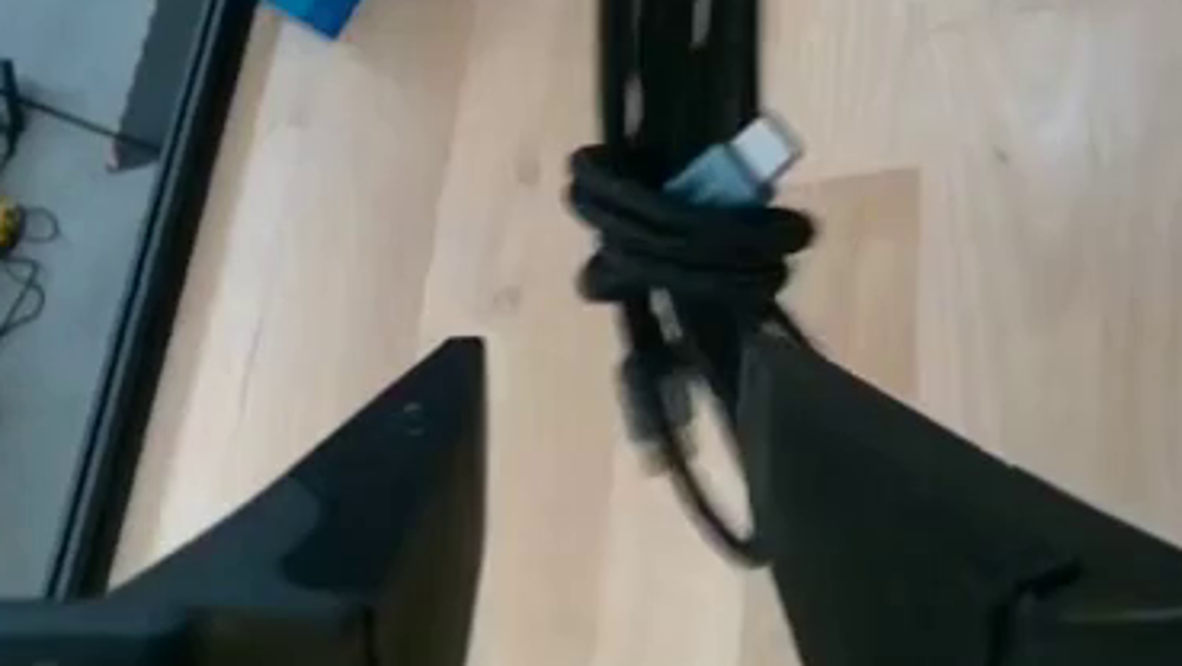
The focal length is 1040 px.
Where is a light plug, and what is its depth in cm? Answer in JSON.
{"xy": [747, 155], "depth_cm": 13.9}
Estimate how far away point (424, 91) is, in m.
0.450
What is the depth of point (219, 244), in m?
0.499
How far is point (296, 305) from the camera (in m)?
0.448
